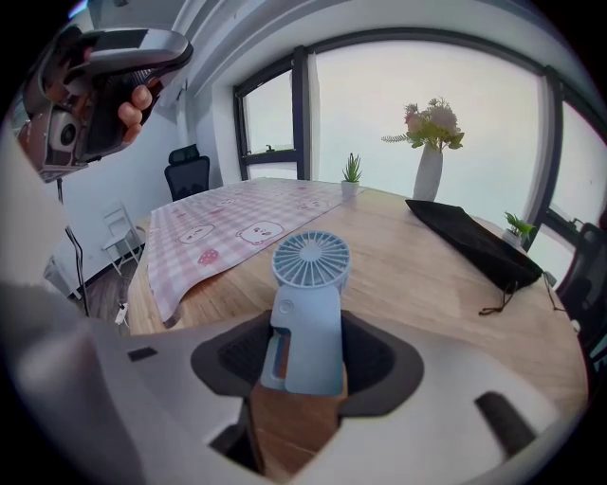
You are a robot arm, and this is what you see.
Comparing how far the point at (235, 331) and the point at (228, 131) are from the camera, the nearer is the point at (235, 331).
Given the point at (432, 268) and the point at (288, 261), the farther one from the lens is the point at (432, 268).
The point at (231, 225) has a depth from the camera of 11.6 in.
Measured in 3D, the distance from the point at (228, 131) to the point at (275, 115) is 25.0 in.
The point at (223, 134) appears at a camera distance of 48.6 in.
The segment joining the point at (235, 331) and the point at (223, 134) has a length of 75.4 in.
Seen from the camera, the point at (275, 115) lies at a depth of 41.2 in.
